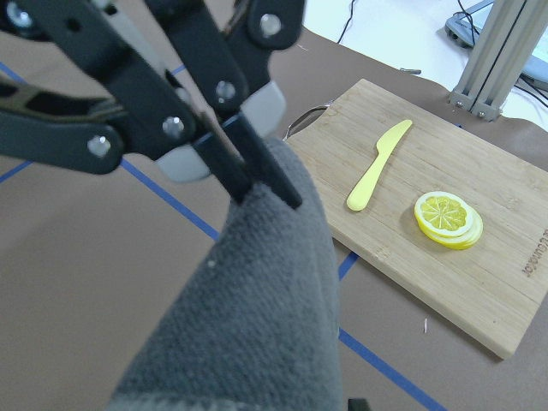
Prompt: Give a pixel on the cloth, and its distance along the optical axis in m.
Response: [258, 300], 0.113 m

